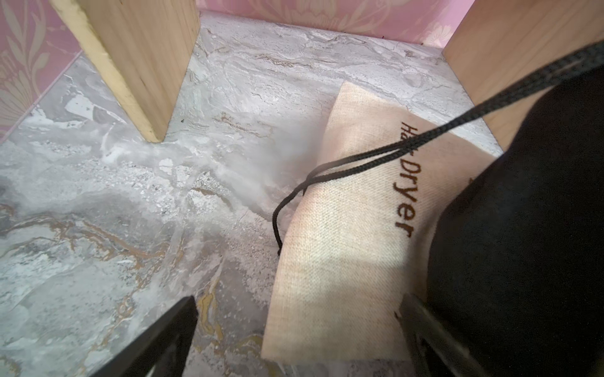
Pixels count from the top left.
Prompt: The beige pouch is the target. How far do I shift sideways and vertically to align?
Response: 0.026 metres right, 0.009 metres up

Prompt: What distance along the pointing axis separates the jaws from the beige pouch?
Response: 0.015 metres

